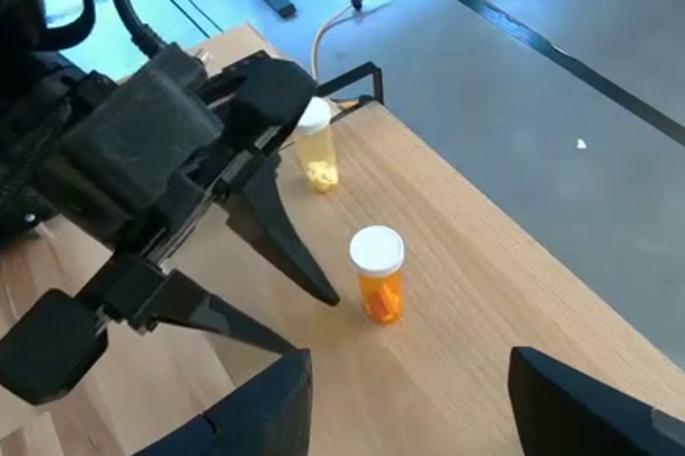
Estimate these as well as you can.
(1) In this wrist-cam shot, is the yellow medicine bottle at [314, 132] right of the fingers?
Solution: no
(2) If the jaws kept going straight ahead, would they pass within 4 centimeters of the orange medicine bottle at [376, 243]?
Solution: yes
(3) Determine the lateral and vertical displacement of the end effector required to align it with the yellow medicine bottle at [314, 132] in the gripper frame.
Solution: 4.6 centimeters to the left / 3.2 centimeters up
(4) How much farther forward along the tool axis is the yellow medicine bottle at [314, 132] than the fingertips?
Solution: 22.4 centimeters
